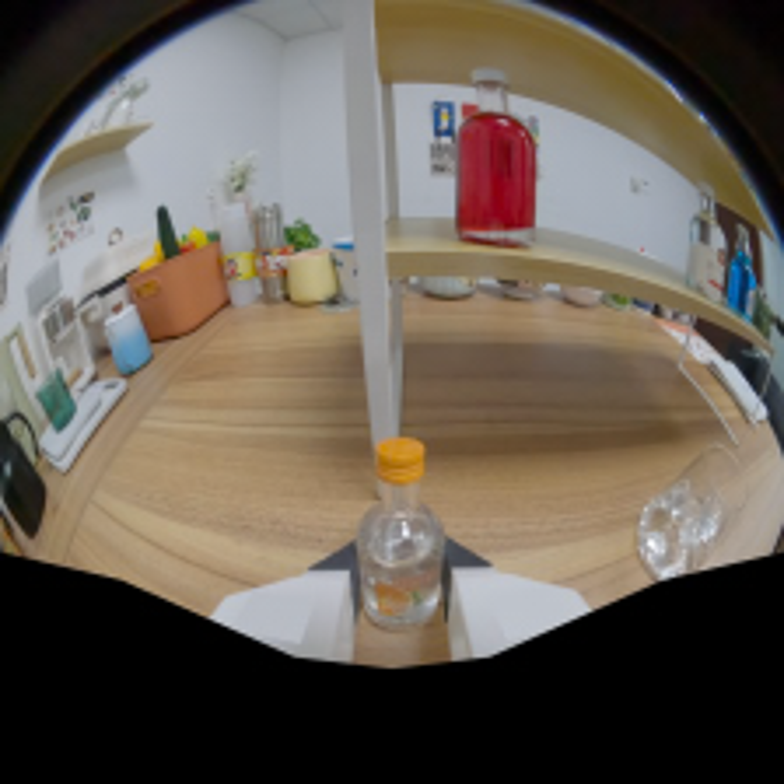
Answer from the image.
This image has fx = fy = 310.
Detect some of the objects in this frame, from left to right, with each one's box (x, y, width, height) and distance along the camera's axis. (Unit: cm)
terracotta orange basket: [126, 242, 102, 98], 42.5 cm
dark green cucumber: [158, 206, 20, 53], 34.6 cm
white flower: [228, 150, 31, 42], 86.5 cm
green plant: [284, 217, 38, 35], 111.3 cm
yellow ceramic pot: [287, 248, 53, 56], 49.1 cm
wooden shelf: [385, 217, 389, 133], 11.3 cm
red liquid bottle: [455, 70, 81, 175], 10.0 cm

